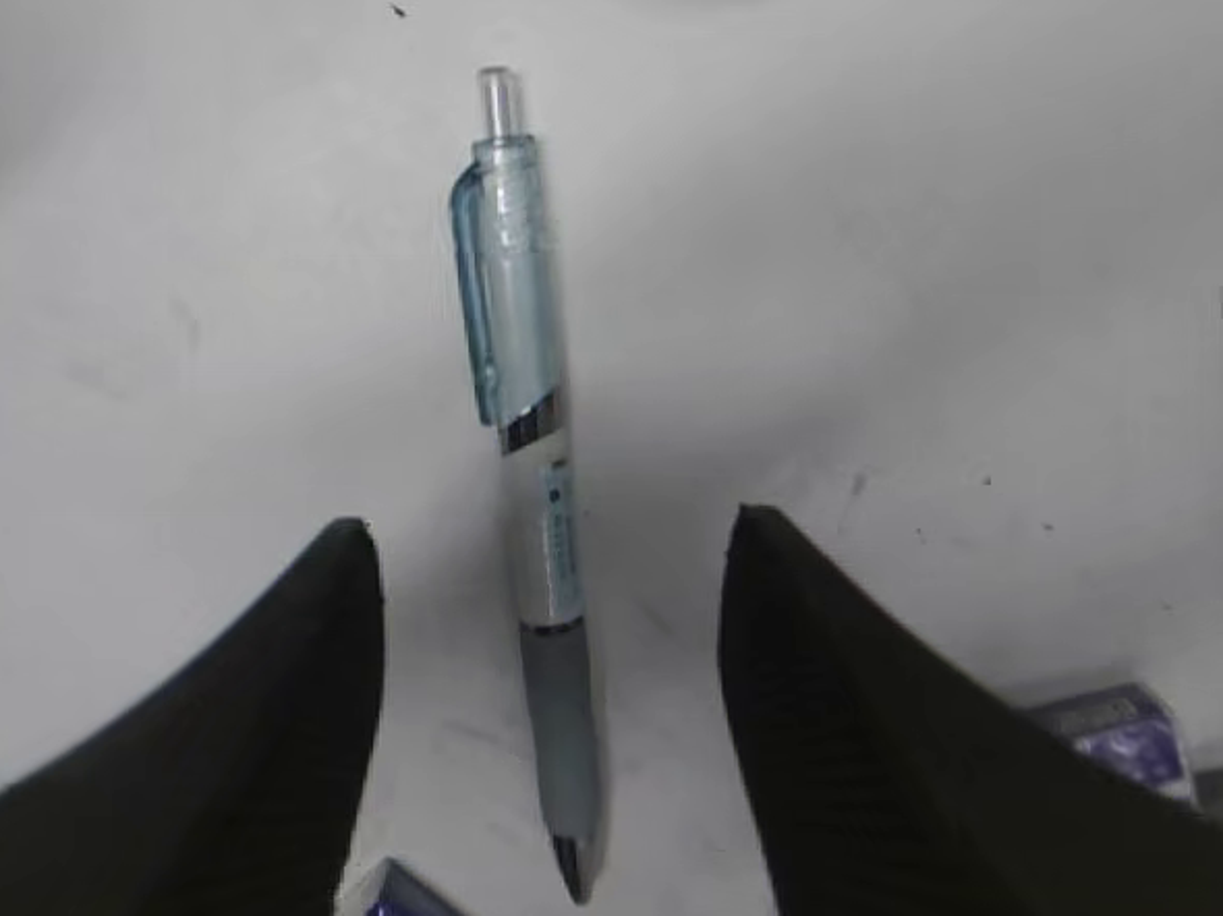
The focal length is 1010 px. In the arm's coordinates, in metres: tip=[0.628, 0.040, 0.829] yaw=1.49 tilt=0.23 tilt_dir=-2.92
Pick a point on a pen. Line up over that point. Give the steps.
Pen: at (529, 461)
Spot straight below the gripper: (568, 484)
Offset right in the picture ~ -0.006 m
Offset up in the picture ~ 0.004 m
Picture right, in the arm's axes = (cos(yaw), sin(yaw)) = (cos(1.49), sin(1.49)) = (0.081, 0.997)
Picture up, in the arm's axes = (-sin(yaw), cos(yaw)) = (-0.997, 0.081)
Move = offset right * picture right + offset up * picture up = -0.006 * (0.081, 0.997) + 0.004 * (-0.997, 0.081) = (-0.004, -0.006) m
Goal = tip + move = (0.628, 0.040) + (-0.004, -0.006) = (0.624, 0.034) m
Length of the move = sqrt((-0.004)**2 + (-0.006)**2) = 0.007 m
Lined up already (within 0.02 m)? 0.007 < 0.02, so yes
